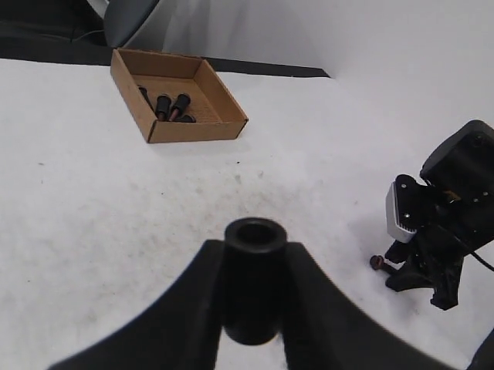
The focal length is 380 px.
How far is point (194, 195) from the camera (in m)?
0.46
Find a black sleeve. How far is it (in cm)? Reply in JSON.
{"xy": [254, 281], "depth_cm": 10.3}
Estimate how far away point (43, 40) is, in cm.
54.7
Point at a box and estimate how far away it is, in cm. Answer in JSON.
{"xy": [197, 130], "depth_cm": 52.0}
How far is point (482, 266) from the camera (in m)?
0.63
